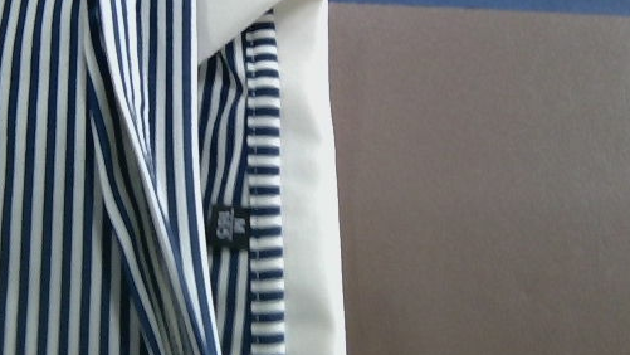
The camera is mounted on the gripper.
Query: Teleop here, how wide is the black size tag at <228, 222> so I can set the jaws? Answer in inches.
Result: 0.5 in
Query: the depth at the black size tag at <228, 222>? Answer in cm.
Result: 19.4 cm
